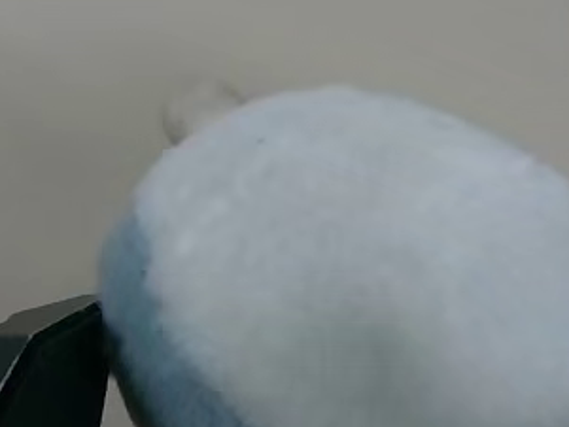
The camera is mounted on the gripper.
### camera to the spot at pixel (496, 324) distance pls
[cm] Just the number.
7.3

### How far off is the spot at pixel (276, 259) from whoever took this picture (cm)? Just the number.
7.7

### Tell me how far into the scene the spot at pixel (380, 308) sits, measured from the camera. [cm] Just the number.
7.4

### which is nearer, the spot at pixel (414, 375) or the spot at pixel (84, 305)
spot at pixel (414, 375)

